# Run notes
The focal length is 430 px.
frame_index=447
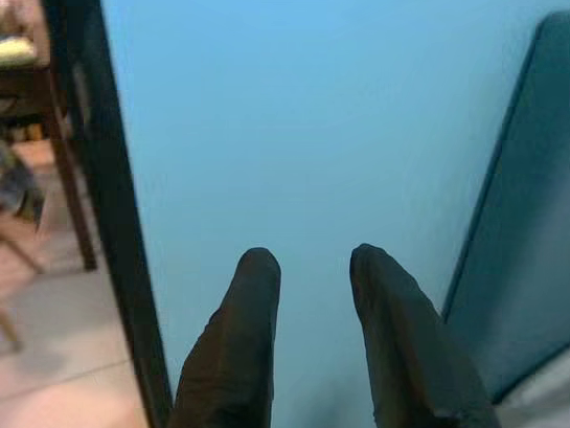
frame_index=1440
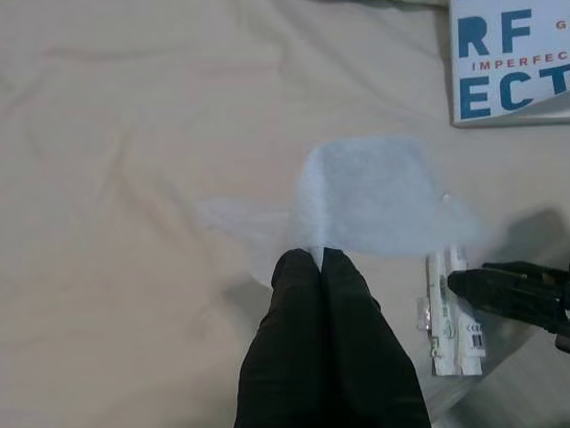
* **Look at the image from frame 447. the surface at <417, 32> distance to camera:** 35.5 centimetres
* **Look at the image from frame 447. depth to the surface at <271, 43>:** 30.2 centimetres
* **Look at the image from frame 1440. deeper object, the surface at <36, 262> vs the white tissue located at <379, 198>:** the surface at <36, 262>
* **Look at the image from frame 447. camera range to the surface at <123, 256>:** 34.0 centimetres
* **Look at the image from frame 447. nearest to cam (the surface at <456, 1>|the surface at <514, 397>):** the surface at <456, 1>
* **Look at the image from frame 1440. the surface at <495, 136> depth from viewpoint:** 38.1 centimetres
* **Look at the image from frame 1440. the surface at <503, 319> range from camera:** 31.1 centimetres
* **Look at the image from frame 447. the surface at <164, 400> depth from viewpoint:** 44.3 centimetres
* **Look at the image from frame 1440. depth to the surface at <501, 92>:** 38.0 centimetres
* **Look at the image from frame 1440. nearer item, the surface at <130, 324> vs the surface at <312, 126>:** the surface at <130, 324>
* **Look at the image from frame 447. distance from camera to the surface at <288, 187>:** 36.7 centimetres
